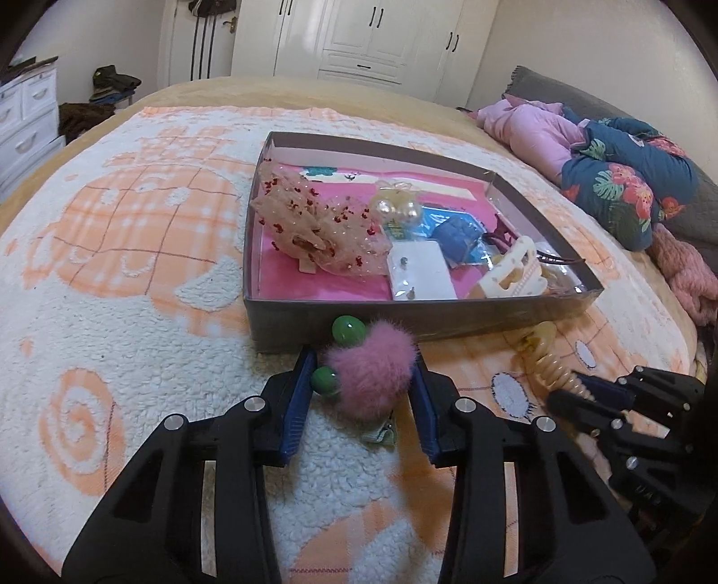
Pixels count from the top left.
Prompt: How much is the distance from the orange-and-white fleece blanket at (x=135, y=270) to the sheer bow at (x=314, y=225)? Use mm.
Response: 122 millimeters

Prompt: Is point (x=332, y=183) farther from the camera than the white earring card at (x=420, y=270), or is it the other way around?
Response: Point (x=332, y=183)

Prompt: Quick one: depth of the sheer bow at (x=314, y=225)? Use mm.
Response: 151 millimeters

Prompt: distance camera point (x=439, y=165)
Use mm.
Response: 312 millimeters

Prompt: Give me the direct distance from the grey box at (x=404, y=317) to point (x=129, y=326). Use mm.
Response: 142 millimeters

